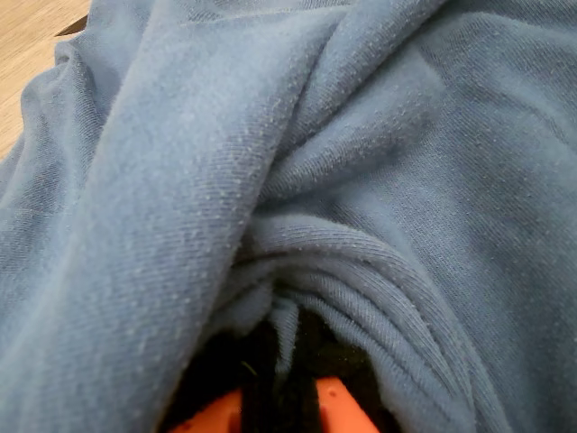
[request] Depth to point (x=330, y=364), please.
a. 5.0 cm
b. 8.5 cm
[reply] b
[request] Find the distance between point (x=528, y=142) and the camera.
a. 5.2 cm
b. 8.8 cm
c. 3.0 cm
[reply] b
[request] Depth reading at point (x=401, y=159)?
a. 9.5 cm
b. 27.4 cm
c. 16.2 cm
[reply] a
[request] is point (x=372, y=72) further away than 6 cm from cam
a. No
b. Yes
[reply] b
[request] Depth to point (x=353, y=50), please.
a. 39.4 cm
b. 18.4 cm
c. 8.5 cm
d. 4.0 cm
[reply] c
[request] Any idea how far point (x=528, y=142) is from point (x=353, y=50)?
a. 5.8 cm
b. 10.8 cm
c. 3.1 cm
[reply] a
[request] Camera-to-point (x=368, y=355) range?
a. 8.6 cm
b. 4.5 cm
[reply] a
